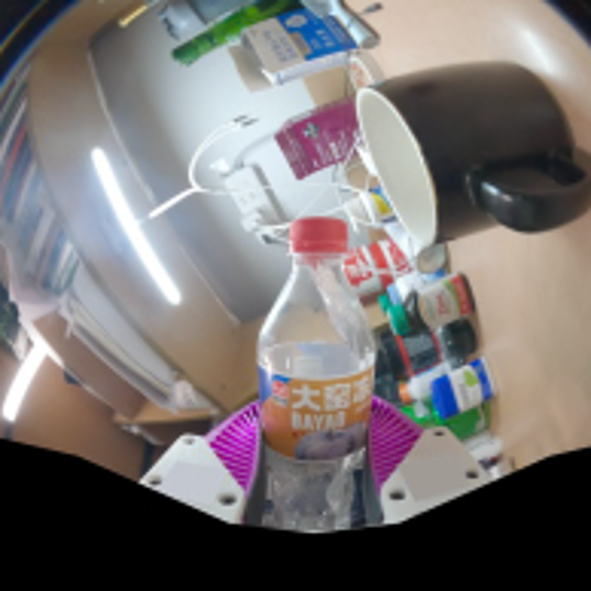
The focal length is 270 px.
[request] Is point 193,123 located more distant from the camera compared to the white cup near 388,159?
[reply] Yes.
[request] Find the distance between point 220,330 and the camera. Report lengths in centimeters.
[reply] Approx. 60.8 centimeters.
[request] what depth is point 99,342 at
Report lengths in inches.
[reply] Approx. 10.1 inches.
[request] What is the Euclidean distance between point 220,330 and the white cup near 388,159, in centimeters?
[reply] Approx. 55.4 centimeters.
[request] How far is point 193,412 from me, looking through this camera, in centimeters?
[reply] Approx. 52.3 centimeters.
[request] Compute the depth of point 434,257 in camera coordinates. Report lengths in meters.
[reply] Approx. 0.339 meters.
